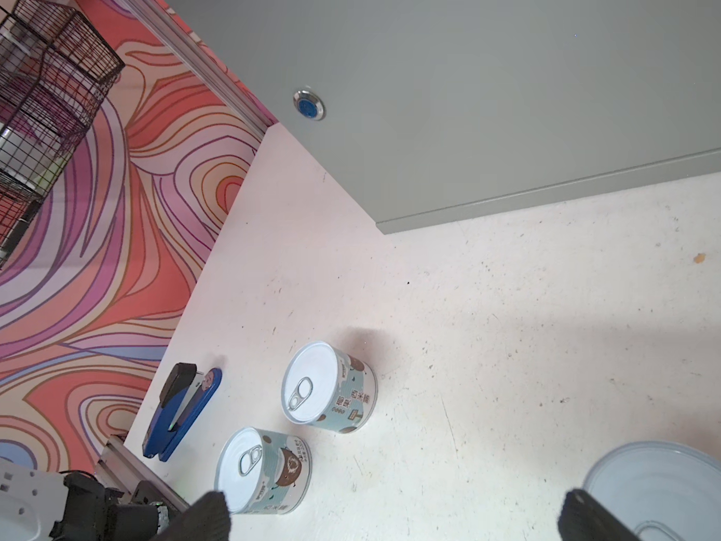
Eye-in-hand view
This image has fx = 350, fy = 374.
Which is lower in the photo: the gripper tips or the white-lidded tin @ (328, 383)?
the gripper tips
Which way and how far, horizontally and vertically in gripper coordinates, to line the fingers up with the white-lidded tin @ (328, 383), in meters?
left: 0.056, down: 0.111
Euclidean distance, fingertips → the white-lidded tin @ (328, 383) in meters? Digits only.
0.230
